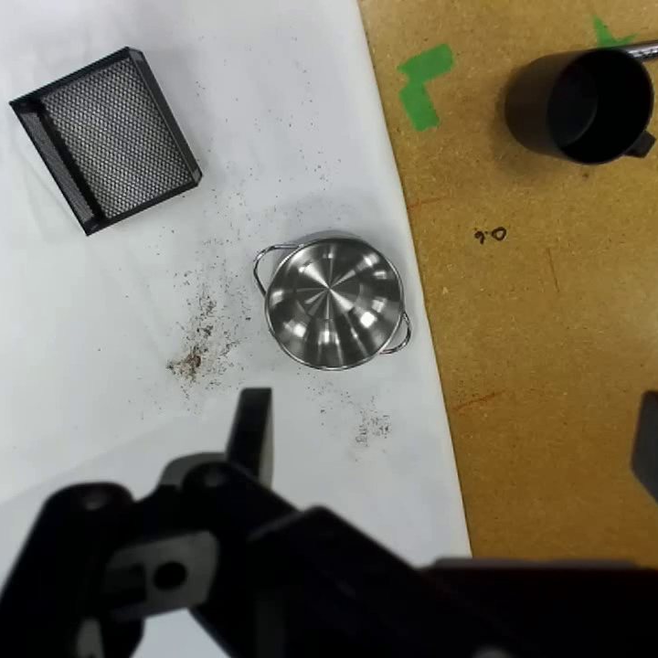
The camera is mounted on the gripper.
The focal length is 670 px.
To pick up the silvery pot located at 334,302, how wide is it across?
I'd say 0.13 meters.
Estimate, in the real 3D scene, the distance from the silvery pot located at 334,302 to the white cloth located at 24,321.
0.28 meters or so.
